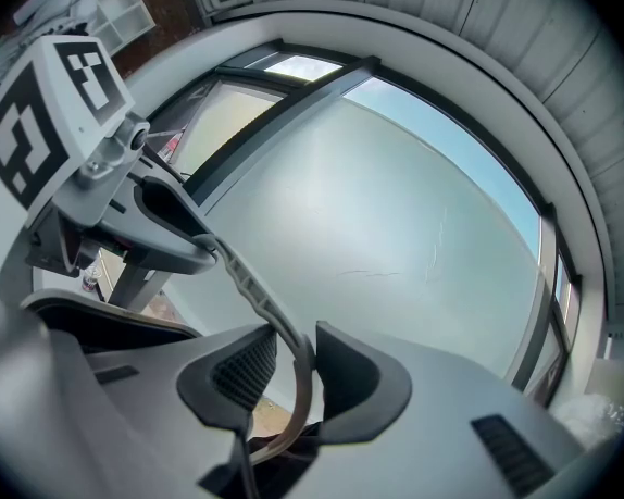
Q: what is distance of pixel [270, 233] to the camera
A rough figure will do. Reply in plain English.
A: Pixel [270, 233] appears at a camera distance of 0.54 metres.
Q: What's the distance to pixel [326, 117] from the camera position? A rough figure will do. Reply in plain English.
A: The z-distance from the camera to pixel [326, 117] is 0.65 metres.
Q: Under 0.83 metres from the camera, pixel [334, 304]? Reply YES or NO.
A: YES
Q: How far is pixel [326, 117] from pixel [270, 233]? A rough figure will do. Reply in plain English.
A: Between pixel [326, 117] and pixel [270, 233], the distance is 0.62 metres.
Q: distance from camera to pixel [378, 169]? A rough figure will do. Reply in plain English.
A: The depth of pixel [378, 169] is 0.59 metres.
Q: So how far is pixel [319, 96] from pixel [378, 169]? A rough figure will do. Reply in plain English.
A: The direct distance between pixel [319, 96] and pixel [378, 169] works out to 0.44 metres.
